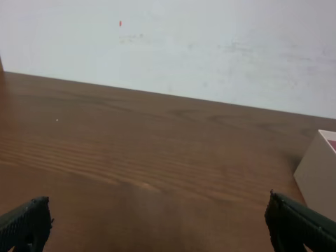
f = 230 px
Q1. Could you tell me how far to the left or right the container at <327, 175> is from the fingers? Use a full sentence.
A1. The off-center distance of the container at <327, 175> from the gripper centerline is 8.7 inches to the right.

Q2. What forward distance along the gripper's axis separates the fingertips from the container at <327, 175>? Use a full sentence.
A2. In the pointing direction, the distance still to close between the jaws and the container at <327, 175> is 6.2 inches.

